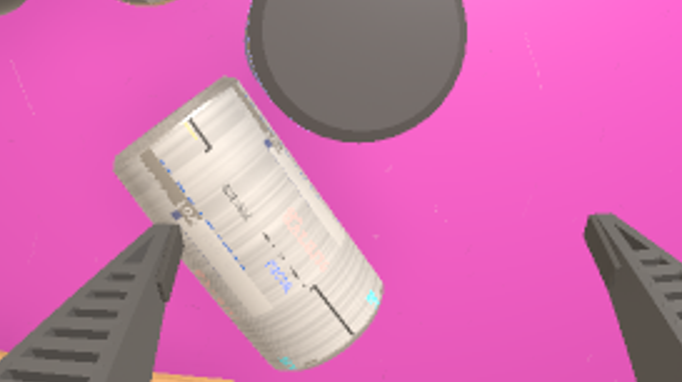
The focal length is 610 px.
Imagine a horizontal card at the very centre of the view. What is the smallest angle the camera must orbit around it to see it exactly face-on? 16 degrees
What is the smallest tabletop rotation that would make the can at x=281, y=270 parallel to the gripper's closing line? 57 degrees
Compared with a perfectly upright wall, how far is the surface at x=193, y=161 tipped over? 86 degrees
